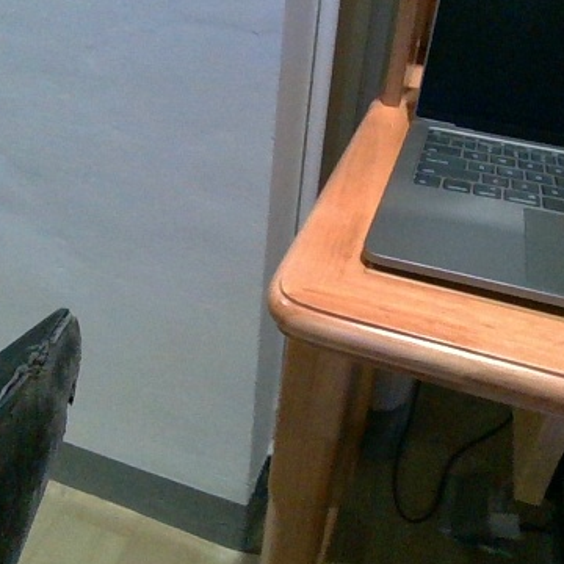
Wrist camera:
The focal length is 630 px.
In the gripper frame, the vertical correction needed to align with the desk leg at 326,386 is 7.8 inches down.
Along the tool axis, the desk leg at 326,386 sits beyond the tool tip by 7.1 inches.
